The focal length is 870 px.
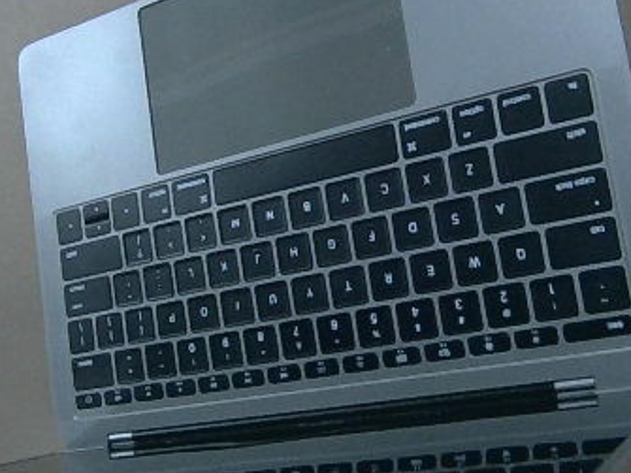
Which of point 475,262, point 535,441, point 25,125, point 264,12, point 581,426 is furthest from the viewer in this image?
point 25,125

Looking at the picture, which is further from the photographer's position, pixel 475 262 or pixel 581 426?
pixel 475 262

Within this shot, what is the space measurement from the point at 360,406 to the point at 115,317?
0.137 metres

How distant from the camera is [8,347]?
1.575ft

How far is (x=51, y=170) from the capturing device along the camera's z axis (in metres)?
0.458

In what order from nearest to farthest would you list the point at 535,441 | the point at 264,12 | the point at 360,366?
the point at 535,441 < the point at 360,366 < the point at 264,12

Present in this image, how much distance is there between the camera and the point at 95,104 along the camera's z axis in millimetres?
445

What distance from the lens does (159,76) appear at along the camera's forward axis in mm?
426

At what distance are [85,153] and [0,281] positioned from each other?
0.095 meters

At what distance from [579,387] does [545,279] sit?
4.2cm

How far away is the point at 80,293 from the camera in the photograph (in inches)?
17.51

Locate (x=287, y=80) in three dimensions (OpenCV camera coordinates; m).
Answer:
(-0.013, -0.070, 0.391)

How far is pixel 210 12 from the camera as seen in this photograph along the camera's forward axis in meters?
0.413

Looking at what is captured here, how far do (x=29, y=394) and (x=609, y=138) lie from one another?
32.5 centimetres

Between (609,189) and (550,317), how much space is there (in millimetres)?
53

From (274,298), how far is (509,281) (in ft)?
0.352

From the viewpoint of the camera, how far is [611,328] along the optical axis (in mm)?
320

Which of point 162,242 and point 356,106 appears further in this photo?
point 162,242

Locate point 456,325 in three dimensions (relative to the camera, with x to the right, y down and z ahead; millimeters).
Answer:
(57, 36, 348)

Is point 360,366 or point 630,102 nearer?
point 630,102

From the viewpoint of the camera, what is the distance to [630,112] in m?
0.319

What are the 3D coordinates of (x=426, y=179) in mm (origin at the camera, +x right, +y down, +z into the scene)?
(46, -23, 356)

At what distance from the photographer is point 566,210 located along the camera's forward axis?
0.329m
